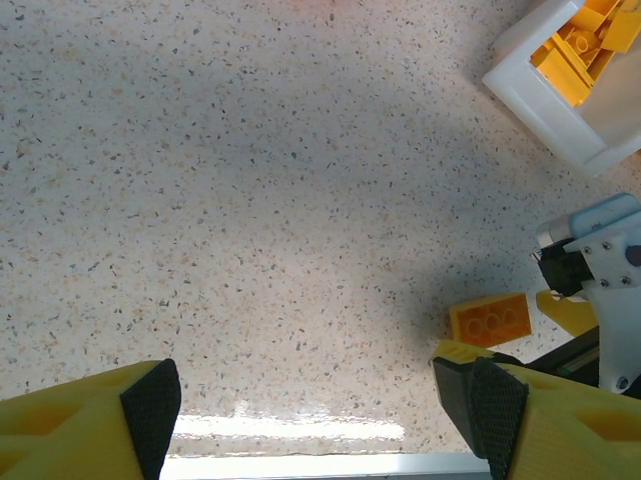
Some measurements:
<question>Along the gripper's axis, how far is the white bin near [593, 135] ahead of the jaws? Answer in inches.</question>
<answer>roughly 9in</answer>
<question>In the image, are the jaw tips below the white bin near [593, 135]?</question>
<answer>yes</answer>
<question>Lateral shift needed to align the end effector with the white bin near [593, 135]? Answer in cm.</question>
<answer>20cm right</answer>
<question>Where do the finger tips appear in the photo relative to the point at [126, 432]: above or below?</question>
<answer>above</answer>
